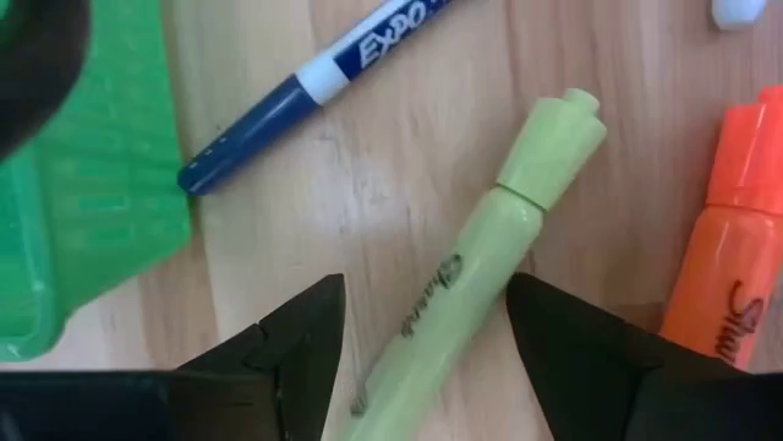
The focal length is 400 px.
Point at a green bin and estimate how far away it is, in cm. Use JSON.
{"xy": [92, 183], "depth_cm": 8.1}
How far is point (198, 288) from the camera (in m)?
0.126
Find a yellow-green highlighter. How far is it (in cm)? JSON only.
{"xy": [472, 276], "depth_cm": 9.6}
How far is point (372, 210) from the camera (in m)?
0.115
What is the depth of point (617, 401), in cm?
6.4
